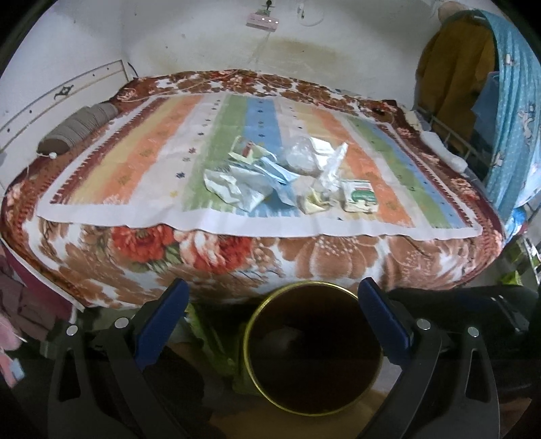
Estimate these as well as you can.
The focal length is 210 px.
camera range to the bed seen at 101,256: 0.294 metres.
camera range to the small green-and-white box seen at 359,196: 0.418 metres.
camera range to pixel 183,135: 0.552 metres.
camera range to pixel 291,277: 0.360 metres.
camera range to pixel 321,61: 1.012 metres.
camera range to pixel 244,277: 0.349 metres.
